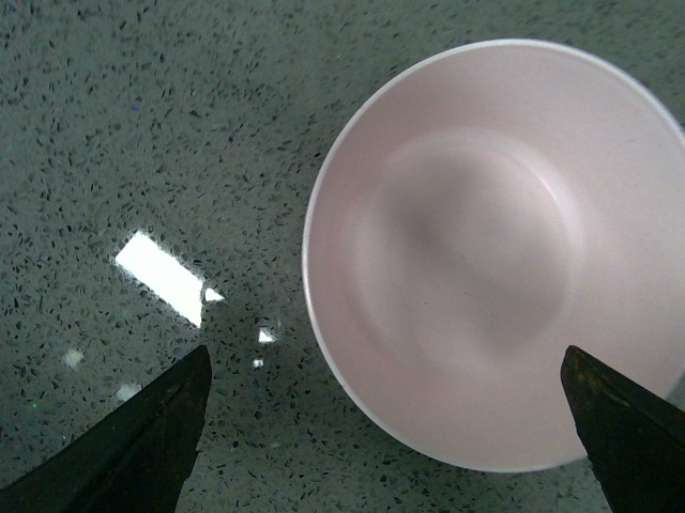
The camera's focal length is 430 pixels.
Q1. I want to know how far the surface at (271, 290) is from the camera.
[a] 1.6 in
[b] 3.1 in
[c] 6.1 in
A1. [c]

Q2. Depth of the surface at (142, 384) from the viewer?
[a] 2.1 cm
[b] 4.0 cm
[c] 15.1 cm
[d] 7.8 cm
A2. [c]

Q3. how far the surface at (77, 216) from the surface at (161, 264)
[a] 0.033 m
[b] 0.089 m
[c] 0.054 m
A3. [a]

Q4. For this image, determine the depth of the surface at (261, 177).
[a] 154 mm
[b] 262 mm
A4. [a]

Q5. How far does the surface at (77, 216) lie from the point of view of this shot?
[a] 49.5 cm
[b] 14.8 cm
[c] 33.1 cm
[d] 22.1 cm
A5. [b]

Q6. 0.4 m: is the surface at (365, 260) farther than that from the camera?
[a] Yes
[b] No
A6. [b]

